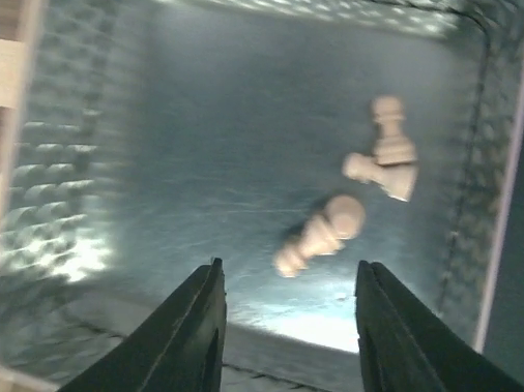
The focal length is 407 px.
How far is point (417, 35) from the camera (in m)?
0.171
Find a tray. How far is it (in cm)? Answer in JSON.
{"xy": [492, 154], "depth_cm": 14.1}
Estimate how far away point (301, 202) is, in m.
0.176
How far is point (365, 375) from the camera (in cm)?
8.5
